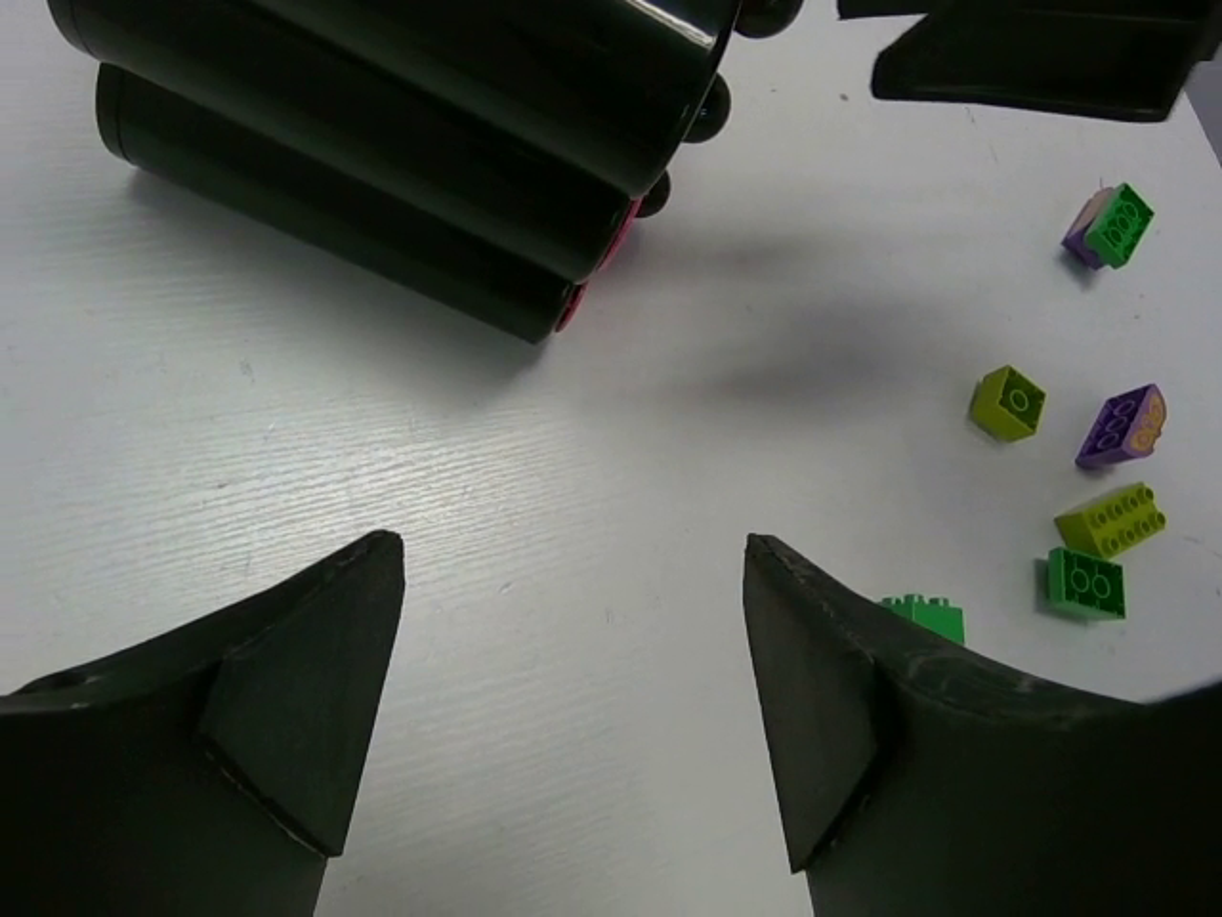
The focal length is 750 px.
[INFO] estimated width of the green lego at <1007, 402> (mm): 40
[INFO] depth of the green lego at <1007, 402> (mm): 439
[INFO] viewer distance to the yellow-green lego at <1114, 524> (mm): 443
